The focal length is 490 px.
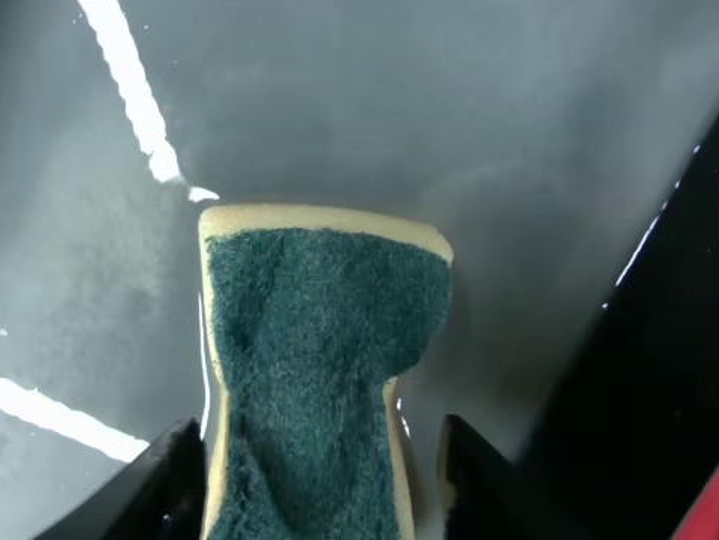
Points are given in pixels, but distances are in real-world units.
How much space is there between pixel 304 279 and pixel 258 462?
3.7 cm

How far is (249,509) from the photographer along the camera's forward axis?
91 mm

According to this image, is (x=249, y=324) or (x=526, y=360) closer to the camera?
(x=249, y=324)

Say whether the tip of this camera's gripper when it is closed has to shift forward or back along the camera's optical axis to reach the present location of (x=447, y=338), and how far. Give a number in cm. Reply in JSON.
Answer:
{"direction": "forward", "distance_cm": 3.4}

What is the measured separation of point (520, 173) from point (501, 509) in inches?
3.30

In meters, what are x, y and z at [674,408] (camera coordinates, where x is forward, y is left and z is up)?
(0.104, -0.065, -0.029)

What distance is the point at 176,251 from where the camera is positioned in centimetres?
11.9

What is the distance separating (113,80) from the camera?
0.111 meters

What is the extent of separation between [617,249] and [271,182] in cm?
8.9

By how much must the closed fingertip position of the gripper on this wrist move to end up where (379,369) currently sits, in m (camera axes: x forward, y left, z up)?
(0.002, -0.012, 0.014)

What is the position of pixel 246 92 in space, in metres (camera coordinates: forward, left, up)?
(0.115, 0.027, 0.043)

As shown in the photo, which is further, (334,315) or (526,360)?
(526,360)

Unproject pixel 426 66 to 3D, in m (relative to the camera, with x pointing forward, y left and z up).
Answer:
(0.118, -0.016, 0.049)

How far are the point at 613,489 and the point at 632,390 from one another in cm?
2.2

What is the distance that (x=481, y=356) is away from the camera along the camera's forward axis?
130 millimetres

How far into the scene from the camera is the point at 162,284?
12.0cm

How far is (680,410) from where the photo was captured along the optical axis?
4.07 inches

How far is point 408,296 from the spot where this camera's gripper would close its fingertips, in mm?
34

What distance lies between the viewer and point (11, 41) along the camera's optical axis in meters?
0.108

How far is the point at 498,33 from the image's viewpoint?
118mm

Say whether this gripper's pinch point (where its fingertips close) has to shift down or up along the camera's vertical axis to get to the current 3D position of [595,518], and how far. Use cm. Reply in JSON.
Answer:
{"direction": "down", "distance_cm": 2.0}

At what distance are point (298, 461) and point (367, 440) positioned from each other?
1.4 centimetres

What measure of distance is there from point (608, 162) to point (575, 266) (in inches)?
1.05

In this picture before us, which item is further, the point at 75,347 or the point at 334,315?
the point at 75,347

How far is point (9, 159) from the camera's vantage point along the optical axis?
112mm
